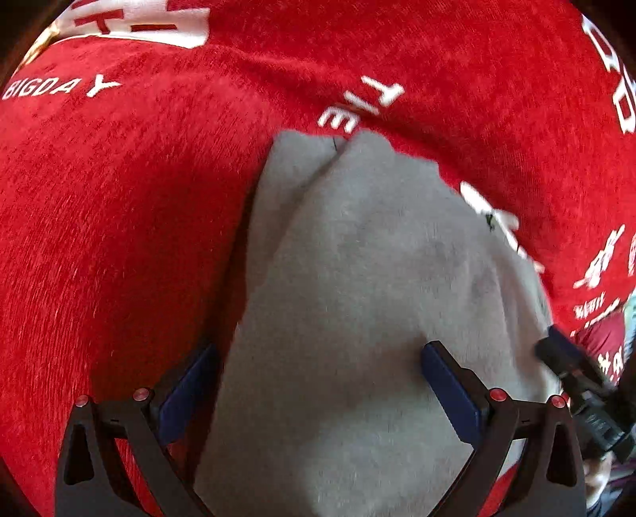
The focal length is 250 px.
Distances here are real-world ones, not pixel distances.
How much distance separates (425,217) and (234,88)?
0.157 meters

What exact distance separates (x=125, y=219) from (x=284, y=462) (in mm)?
113

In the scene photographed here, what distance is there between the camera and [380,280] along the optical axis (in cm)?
11.1

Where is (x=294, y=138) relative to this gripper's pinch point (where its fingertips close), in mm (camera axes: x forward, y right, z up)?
(6, -16, 116)

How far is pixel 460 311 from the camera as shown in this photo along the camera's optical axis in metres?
0.128

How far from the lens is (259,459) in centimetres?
6.8

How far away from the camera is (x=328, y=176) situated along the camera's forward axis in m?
0.120

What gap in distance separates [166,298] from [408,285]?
11.1cm

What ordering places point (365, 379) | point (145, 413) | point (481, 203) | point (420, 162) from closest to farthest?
1. point (145, 413)
2. point (365, 379)
3. point (420, 162)
4. point (481, 203)

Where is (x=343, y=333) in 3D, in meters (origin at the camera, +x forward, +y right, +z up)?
(0.096, 0.009, -0.026)

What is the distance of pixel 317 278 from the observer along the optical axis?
10.0cm

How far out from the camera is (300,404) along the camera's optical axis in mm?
81

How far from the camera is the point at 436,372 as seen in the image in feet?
0.298

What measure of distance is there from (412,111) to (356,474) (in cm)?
24.3

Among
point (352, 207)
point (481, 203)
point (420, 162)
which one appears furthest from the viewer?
point (481, 203)

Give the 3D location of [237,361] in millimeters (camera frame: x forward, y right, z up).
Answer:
(82, -30, -33)

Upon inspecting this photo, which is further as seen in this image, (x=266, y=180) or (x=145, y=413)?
(x=266, y=180)

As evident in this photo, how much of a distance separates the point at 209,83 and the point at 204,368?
17.0 cm

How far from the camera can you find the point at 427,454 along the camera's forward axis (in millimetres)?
88

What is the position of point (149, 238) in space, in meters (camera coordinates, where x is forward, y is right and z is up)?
(0.083, -0.070, 0.013)

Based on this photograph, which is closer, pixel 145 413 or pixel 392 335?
pixel 145 413

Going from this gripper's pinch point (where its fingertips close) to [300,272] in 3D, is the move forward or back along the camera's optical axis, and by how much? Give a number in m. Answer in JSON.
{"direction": "back", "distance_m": 0.031}

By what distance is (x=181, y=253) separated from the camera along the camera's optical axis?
0.093 metres

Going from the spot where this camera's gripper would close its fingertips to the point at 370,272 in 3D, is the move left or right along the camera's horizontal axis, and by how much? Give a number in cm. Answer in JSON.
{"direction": "right", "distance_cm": 2.3}

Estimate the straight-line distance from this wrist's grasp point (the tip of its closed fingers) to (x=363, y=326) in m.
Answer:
0.037
